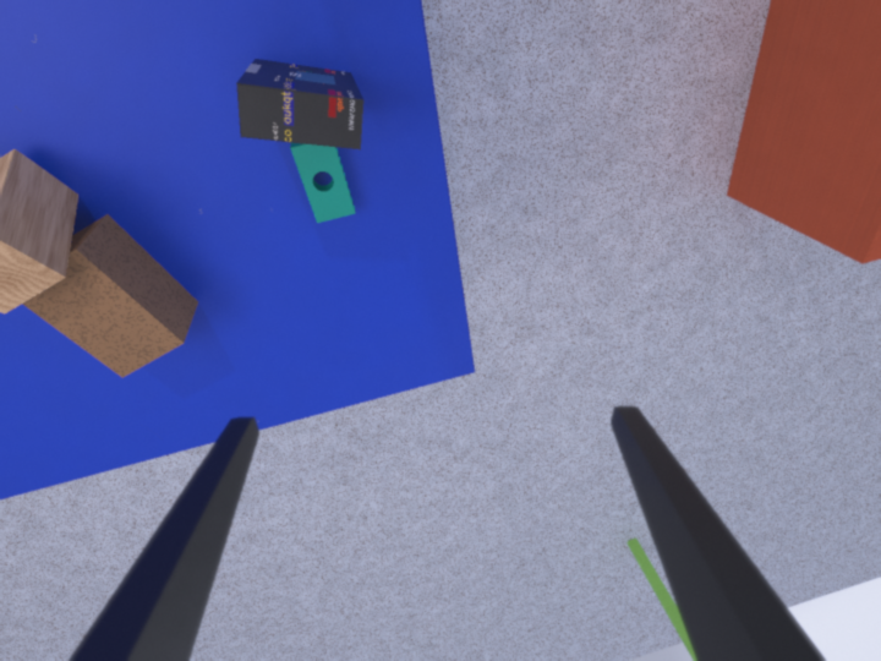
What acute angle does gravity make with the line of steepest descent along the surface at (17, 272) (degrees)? 72
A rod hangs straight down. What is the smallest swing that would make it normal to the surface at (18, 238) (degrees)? 90
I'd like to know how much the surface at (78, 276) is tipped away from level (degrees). 0
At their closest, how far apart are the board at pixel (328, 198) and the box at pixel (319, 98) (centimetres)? 1.6
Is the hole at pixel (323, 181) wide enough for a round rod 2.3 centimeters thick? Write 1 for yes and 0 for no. 0
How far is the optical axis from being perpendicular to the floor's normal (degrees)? 52
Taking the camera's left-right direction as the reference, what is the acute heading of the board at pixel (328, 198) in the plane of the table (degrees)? 80
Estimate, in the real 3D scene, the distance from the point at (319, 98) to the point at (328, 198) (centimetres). 12.7
